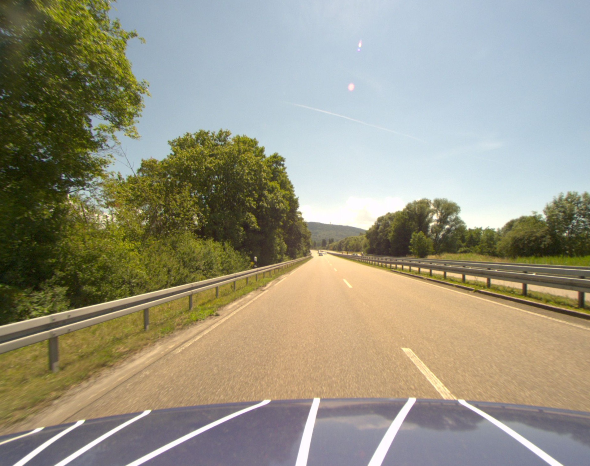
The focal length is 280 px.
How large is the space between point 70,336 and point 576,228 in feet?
144

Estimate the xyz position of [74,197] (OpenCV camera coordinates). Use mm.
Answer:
(-6075, -949, 8486)

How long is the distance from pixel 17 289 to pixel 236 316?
486 centimetres

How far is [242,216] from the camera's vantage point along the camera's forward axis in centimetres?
2487

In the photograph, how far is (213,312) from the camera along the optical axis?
802 centimetres

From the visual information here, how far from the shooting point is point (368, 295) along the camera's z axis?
10.5 m

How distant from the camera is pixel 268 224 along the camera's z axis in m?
28.9

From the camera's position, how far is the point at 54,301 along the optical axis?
281 inches

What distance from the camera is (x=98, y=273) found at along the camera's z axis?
833cm

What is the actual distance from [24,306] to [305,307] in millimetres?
6310

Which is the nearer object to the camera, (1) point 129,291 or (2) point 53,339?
(2) point 53,339

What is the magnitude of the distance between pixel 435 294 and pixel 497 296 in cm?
198

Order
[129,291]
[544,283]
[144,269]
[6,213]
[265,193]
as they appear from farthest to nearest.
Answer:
[265,193], [144,269], [129,291], [544,283], [6,213]

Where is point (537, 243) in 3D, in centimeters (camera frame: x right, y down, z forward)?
(2737, 117, 2965)

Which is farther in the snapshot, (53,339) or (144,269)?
(144,269)

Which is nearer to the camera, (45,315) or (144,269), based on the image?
(45,315)

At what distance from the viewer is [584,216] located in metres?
27.3

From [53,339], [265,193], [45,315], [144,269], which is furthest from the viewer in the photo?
[265,193]

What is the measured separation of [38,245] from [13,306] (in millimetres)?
2373

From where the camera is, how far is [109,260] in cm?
849

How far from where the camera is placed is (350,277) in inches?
715

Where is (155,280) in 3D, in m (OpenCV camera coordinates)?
(-5.20, 1.81, 10.95)

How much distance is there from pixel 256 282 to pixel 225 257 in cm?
407
